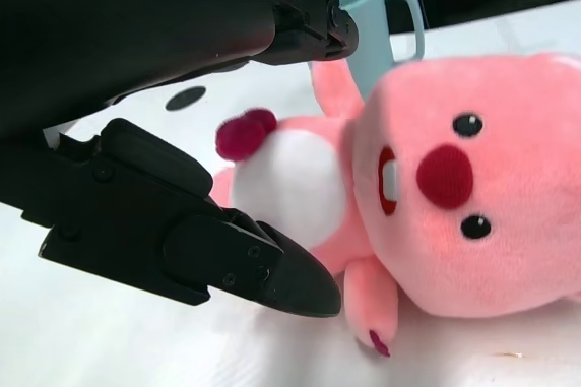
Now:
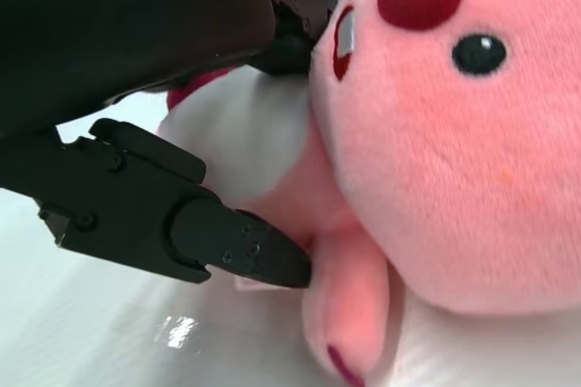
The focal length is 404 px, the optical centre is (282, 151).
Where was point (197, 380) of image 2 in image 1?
[292, 365]
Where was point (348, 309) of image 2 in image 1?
[388, 304]
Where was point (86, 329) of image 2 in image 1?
[200, 346]
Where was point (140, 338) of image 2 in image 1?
[243, 346]
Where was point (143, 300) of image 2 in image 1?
[237, 321]
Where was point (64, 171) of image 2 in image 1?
on the gripper
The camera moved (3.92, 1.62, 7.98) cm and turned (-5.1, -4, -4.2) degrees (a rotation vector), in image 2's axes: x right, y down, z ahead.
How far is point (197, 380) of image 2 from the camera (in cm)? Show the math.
Same point in image 1: (292, 365)
Lens distortion: small
Without the rotation = (292, 365) rotated by (5.1, 4, 4.2) degrees = (305, 323)
Shift in x = 305 - 197 = 108 px
Pixels from centre = 305 - 282 = 23 px
Depth = (focal length * move right - pixels from centre * move ahead) / shift = (404 * 3.92 - 23 * 7.98) / 108 = (1583.68 - 183.54) / 108 = 1400.14 / 108 = 13.0 cm
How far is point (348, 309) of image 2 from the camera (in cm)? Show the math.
Same point in image 1: (388, 304)
Lens distortion: small
Without the rotation = (388, 304) rotated by (5.1, 4, 4.2) degrees = (405, 275)
Shift in x = 405 - 348 = 57 px
Pixels from centre = 405 - 282 = 123 px
Depth = (focal length * move right - pixels from centre * move ahead) / shift = (404 * 3.92 - 123 * 7.98) / 57 = (1583.68 - 981.54) / 57 = 602.14 / 57 = 10.6 cm
